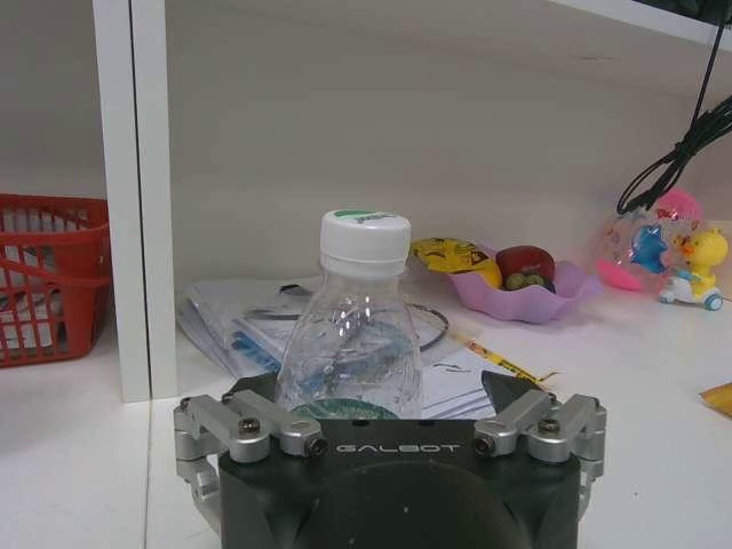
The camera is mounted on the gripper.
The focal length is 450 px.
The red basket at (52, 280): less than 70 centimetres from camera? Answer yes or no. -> Yes
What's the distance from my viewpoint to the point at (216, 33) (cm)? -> Around 46.8 centimetres.
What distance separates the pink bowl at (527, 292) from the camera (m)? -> That's 0.501 metres.
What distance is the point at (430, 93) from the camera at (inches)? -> I'd estimate 22.9 inches.
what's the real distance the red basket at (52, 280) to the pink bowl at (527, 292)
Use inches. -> approx 17.7 inches
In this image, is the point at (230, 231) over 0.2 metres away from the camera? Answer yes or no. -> Yes
